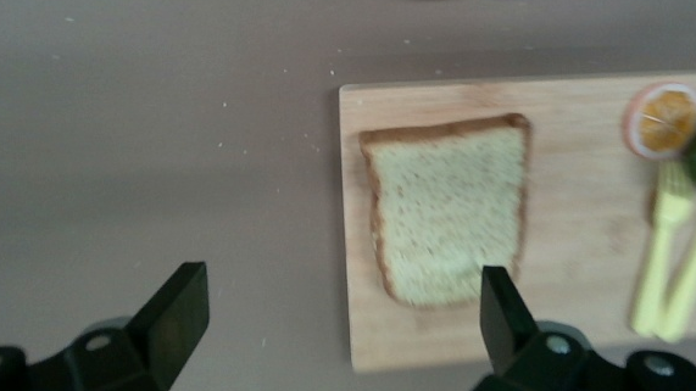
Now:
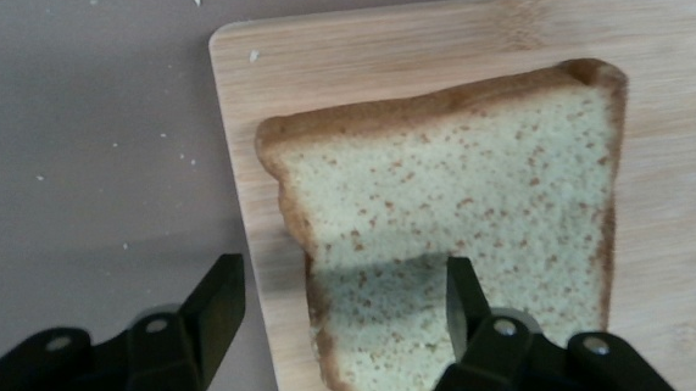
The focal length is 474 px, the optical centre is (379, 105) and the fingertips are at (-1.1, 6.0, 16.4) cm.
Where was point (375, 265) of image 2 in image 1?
[407, 205]
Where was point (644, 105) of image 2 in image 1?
[545, 137]
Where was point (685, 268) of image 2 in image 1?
[571, 227]
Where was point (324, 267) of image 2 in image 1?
[384, 203]
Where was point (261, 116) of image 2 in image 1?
[359, 130]
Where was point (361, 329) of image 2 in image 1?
[398, 238]
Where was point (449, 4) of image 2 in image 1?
[451, 82]
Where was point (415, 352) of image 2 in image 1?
[422, 253]
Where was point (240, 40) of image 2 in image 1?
[354, 95]
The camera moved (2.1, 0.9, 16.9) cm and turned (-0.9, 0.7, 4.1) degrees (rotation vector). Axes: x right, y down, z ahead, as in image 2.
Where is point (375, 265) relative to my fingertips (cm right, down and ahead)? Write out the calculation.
Match in image 1: (407, 205)
Lens distortion: small
Without the rotation = (407, 205) rotated by (0.9, -0.7, -4.1) degrees = (408, 195)
Parallax in y = 195 − 265 = -70 px
Pixels from centre = 195 − 105 = 90 px
Depth = (focal length × move down − pixels from centre × move ahead) / parallax = (474 × 0.9 − 90 × 16.9) / (-70) = (426.6 − 1521) / (-70) = -1094.4 / (-70) = 15.6 cm
Right of the camera = (x − centre x) × depth / focal length = (375 − 379) × 15.6 / 474 = -0.1 cm
Down from the camera = (y − centre y) × depth / focal length = (265 − 105) × 15.6 / 474 = 5.3 cm
Offset = (right, down, depth) − fingertips = (-0.1, 5.3, 15.6) − (-1.1, 6.0, 16.4) = (1.0, -0.7, -0.8) cm
If I closed now, would that point be between the fingertips? yes
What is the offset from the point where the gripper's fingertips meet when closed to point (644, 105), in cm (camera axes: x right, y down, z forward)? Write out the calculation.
Match in image 1: (545, 137)
Lens distortion: small
Without the rotation = (545, 137) rotated by (0.9, -0.7, -4.1) degrees = (540, 118)
Parallax in x = 540 − 644 = -104 px
Pixels from centre = 540 − 379 = 161 px
Depth = (focal length × move right − pixels from centre × move ahead) / parallax = (474 × 2.1 − 161 × 16.9) / (-104) = (995.4 − 2720.9) / (-104) = -1725.5 / (-104) = 16.6 cm
Right of the camera = (x − centre x) × depth / focal length = (644 − 379) × 16.6 / 474 = 9.3 cm
Down from the camera = (y − centre y) × depth / focal length = (105 − 105) × 16.6 / 474 = 0.0 cm
Offset = (right, down, depth) − fingertips = (9.3, 0.0, 16.6) − (-1.1, 6.0, 16.4) = (10.4, -6.0, 0.2) cm
If I closed now, would that point be between the fingertips? no
